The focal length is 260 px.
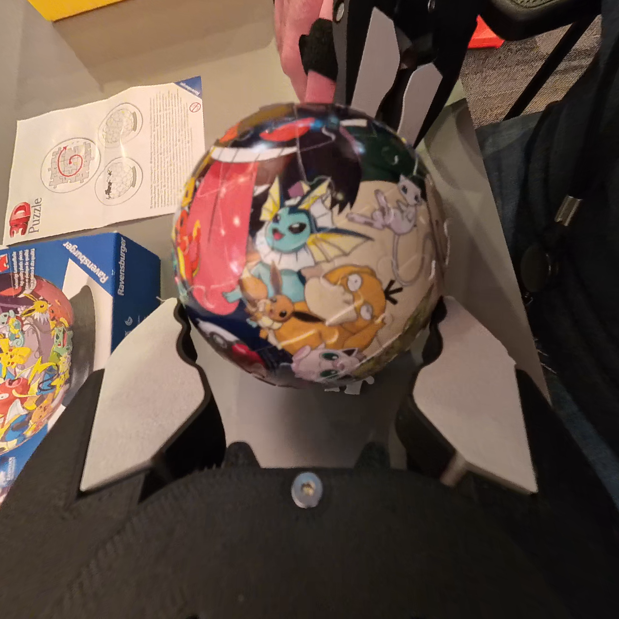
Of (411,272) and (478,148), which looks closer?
(411,272)

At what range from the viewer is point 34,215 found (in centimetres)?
25.4

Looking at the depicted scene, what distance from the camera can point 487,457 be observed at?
57mm

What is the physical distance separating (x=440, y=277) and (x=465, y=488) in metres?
0.067

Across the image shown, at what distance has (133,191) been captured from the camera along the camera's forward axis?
0.245 m

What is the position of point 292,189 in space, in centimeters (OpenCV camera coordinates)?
(-0.5, -3.4, 7.5)

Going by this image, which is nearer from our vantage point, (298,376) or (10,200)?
(298,376)

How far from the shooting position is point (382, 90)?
0.140m

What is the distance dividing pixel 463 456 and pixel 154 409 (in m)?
0.075

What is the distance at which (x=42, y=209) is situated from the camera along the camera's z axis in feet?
0.834

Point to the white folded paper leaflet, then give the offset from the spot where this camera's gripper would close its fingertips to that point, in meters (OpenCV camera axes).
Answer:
[110, 161], offset (-0.197, -0.136, 0.114)

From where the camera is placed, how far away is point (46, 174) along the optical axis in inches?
10.36

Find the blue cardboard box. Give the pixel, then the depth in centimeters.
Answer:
(134, 278), 19.4 centimeters

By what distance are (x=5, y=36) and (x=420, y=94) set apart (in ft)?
1.653

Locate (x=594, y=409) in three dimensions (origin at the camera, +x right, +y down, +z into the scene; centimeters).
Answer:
(18.0, 6.3, 16.4)

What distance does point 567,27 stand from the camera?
1030 mm

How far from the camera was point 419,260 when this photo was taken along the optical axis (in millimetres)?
85

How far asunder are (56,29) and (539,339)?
23.43 inches

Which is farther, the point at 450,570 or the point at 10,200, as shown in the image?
the point at 10,200
